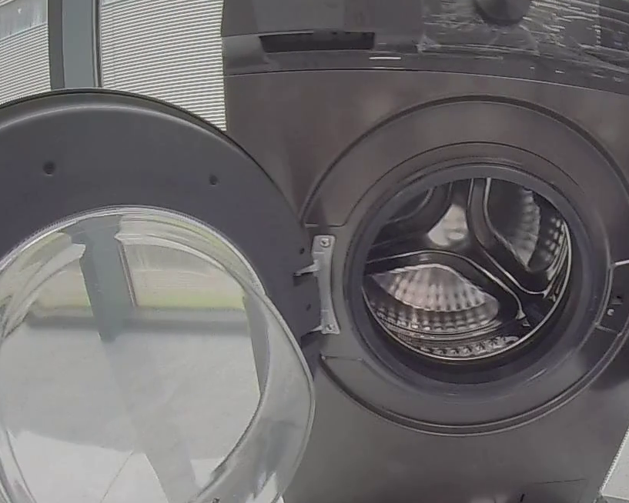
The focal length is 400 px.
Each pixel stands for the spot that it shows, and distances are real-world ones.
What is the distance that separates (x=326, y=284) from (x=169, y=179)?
240mm

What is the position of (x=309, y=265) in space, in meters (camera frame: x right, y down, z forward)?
(-0.005, 0.015, 0.433)

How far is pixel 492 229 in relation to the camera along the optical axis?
69.2 cm

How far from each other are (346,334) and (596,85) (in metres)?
0.416

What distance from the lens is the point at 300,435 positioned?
33.1 cm

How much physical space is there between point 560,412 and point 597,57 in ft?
1.547

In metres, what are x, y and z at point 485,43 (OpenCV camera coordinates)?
(0.161, -0.215, 0.359)

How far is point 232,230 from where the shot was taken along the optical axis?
1.175 ft

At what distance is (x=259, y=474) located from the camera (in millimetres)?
331

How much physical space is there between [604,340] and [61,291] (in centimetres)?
59.0

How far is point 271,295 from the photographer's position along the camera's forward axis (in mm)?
403

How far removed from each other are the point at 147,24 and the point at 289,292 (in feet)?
3.827

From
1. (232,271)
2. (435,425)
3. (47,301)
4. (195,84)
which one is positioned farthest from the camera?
(195,84)

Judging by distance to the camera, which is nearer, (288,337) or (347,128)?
(288,337)

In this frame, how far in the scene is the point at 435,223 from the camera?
71.7 cm

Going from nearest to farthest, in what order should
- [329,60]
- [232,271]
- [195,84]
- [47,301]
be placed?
1. [47,301]
2. [232,271]
3. [329,60]
4. [195,84]

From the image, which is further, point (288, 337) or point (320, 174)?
point (320, 174)

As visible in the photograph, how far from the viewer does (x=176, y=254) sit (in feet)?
0.989

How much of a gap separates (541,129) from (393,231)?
1.230 ft

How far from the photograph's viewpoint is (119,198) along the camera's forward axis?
284 millimetres

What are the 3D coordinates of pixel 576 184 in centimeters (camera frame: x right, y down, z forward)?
(29.1, -8.4, 39.2)

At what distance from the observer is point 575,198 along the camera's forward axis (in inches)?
15.62

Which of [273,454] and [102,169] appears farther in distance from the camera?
[273,454]
